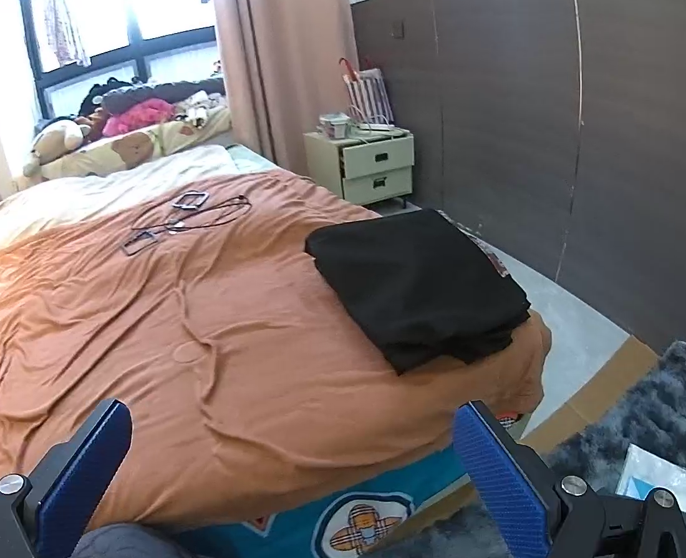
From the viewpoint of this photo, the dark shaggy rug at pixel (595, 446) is 67.7 cm away.
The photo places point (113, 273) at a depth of 62.1 cm.
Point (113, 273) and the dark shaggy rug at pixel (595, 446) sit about 104.8 cm from each other.
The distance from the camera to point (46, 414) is 35.7 cm.
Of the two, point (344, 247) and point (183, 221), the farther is point (183, 221).
